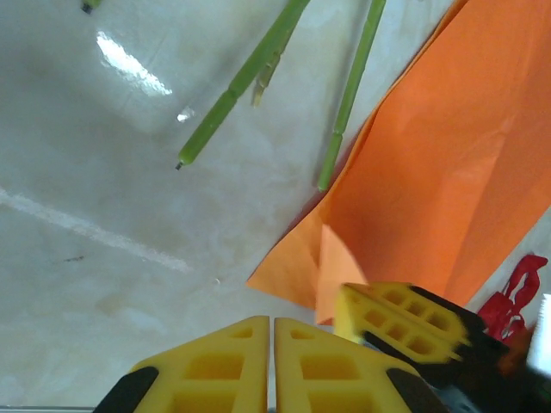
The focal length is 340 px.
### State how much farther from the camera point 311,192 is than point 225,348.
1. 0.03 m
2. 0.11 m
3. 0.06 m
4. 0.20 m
2

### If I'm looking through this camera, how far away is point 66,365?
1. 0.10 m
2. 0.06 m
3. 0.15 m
3

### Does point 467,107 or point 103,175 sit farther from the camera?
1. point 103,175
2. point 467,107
2

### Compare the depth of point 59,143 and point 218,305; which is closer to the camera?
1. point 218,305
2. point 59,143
2

